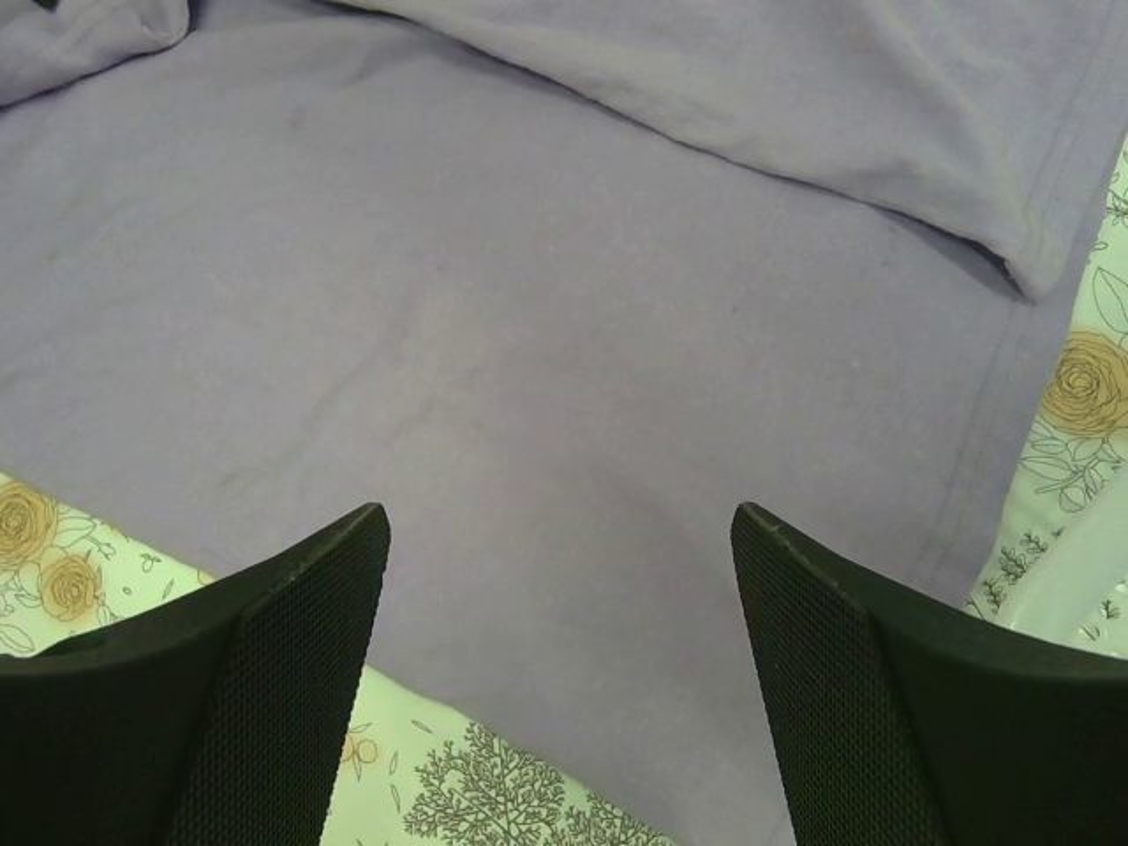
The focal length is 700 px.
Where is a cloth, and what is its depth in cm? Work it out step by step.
Location: (335, 263)
Opposite edges: (387, 674), (574, 97)
Size in pixels = √((574 − 387)² + (674 − 97)²) = 607 px
True size ≈ 24.8 cm
Depth = focal length × true size ÷ size in pixels = 700 × 24.8 ÷ 607 = 28.6 cm
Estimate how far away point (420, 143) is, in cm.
30.3
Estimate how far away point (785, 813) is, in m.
0.230
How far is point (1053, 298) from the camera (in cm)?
25.0
